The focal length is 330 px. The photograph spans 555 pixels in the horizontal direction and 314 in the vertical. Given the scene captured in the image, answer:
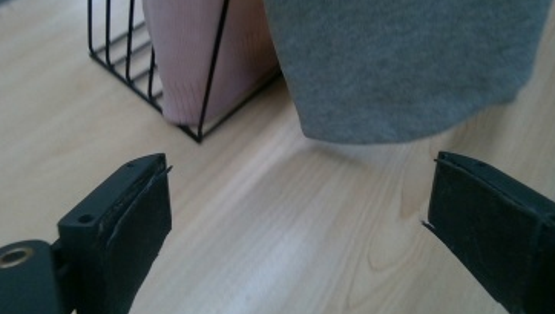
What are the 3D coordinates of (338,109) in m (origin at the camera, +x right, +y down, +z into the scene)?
(0.038, -0.030, 0.210)

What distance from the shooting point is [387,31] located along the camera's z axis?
0.17 meters

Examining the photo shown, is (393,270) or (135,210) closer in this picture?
(135,210)

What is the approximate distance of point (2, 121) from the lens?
26.7 centimetres

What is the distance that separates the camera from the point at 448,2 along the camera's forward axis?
159 mm

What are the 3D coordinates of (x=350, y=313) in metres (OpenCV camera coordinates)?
(0.041, 0.089, 0.192)

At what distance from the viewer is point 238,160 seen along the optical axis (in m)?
0.25

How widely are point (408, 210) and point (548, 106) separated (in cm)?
16.3

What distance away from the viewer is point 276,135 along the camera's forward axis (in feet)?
0.85

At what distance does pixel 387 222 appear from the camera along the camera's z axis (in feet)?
0.73

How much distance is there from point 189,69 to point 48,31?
226 millimetres

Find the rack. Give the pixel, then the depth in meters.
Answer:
(207, 89), 0.231 meters

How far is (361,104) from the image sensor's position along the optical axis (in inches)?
8.07

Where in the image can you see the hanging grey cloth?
[399,52]

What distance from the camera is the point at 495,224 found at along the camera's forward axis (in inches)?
2.94

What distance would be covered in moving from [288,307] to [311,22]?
160mm

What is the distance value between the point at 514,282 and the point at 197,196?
0.19 m

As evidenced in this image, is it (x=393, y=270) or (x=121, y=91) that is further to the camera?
(x=121, y=91)

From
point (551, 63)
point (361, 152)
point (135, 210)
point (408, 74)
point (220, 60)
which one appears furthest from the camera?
point (551, 63)
